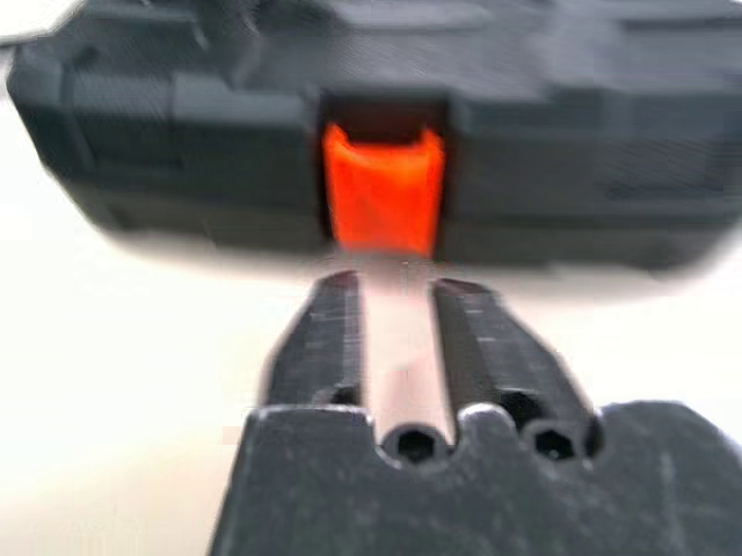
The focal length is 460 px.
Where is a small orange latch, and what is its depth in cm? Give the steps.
Pixel: (385, 188)
Opposite edges: (328, 187), (441, 194)
Size in pixels = √((441 - 328)² + (194 - 187)²) = 113 px
Actual size ≈ 3.1 cm
Distance = focal length · actual size / size in pixels = 460 · 3.1 / 113 = 12.6 cm
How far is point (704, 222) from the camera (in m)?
0.129
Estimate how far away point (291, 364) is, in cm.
6.9
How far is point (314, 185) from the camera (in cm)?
12.7
